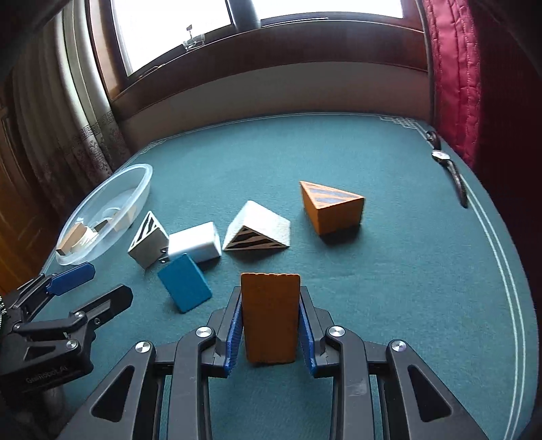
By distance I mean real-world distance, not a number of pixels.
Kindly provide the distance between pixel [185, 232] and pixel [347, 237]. approx. 136 mm
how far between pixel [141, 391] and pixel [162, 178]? approx. 341 mm
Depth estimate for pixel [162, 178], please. approx. 310 mm
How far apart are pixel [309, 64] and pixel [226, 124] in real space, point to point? approx. 247 mm
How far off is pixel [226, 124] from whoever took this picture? approx. 431 mm
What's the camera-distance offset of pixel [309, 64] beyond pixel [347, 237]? approx. 184 mm
